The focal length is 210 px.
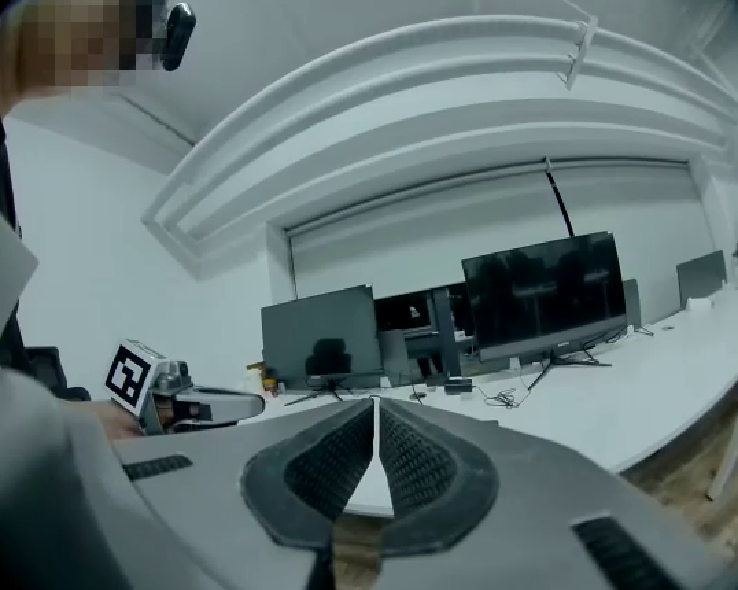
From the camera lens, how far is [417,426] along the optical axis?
7.8 cm

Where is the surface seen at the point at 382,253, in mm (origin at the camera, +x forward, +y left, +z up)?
(1211, -77, 249)

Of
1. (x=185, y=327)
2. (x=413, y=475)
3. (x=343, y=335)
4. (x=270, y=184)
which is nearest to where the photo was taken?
(x=413, y=475)

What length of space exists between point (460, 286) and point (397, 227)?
500 millimetres

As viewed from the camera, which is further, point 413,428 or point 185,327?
point 185,327

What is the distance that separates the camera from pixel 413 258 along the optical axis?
45.31 inches

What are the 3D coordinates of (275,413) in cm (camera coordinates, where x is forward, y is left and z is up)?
(76.9, 40.2, -50.3)

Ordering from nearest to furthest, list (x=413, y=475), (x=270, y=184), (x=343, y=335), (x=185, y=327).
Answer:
(x=413, y=475) < (x=343, y=335) < (x=270, y=184) < (x=185, y=327)

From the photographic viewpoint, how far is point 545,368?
0.607 m

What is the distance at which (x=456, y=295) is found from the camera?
109.1 cm

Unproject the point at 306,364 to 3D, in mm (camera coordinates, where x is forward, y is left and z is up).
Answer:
(889, 283, -312)

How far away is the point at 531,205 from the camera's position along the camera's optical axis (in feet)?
3.100

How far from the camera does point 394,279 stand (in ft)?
3.875

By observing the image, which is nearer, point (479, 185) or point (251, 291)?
point (479, 185)

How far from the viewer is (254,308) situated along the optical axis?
48.47 inches

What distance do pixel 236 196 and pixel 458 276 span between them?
1.507 metres

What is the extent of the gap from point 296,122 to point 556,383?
4.894 ft

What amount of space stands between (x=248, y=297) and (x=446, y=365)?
1290 millimetres

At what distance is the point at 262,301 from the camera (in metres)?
1.210

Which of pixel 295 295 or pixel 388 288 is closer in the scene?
pixel 388 288

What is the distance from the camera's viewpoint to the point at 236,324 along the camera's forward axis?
1.279 m

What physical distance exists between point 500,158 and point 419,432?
4.487 feet

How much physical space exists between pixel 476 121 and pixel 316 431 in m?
1.385
